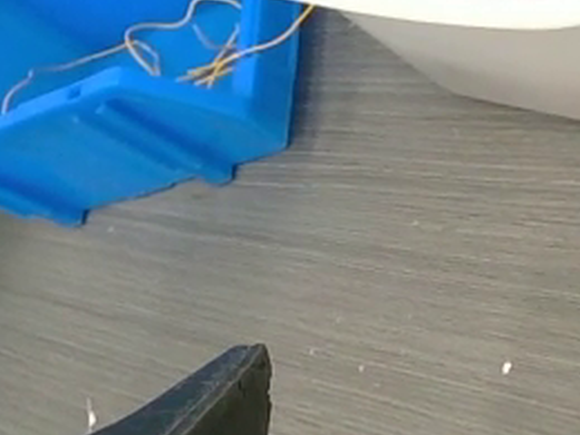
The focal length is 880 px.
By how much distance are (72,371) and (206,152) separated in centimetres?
16.8

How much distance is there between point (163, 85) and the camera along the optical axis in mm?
459

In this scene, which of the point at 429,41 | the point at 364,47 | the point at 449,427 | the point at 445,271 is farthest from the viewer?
the point at 364,47

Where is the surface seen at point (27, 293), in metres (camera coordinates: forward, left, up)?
(0.635, 0.175, -0.053)

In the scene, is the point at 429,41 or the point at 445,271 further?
the point at 445,271

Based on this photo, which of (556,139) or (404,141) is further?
(404,141)

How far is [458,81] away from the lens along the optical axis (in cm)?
40.5

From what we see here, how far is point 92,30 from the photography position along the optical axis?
0.65 metres

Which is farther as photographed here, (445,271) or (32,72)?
(32,72)

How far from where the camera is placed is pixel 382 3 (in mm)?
312

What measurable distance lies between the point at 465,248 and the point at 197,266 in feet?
0.59

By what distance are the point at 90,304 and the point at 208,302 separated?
0.346 feet

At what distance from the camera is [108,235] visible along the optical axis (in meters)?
0.60

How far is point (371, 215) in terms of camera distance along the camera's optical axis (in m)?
0.46

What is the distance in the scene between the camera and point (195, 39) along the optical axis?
60.7 centimetres

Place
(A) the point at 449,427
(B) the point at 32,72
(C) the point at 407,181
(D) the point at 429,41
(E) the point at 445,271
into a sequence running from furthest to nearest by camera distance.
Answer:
(B) the point at 32,72 → (C) the point at 407,181 → (E) the point at 445,271 → (A) the point at 449,427 → (D) the point at 429,41

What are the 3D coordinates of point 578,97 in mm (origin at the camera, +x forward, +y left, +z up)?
(344, -117, 49)

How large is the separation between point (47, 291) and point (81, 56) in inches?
6.80

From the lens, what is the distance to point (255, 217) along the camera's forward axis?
516mm

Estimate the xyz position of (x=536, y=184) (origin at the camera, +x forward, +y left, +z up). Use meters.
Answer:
(0.401, -0.116, 0.016)

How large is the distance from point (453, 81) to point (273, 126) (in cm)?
11.6

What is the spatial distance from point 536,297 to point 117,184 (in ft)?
0.97

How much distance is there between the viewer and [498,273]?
1.305 feet
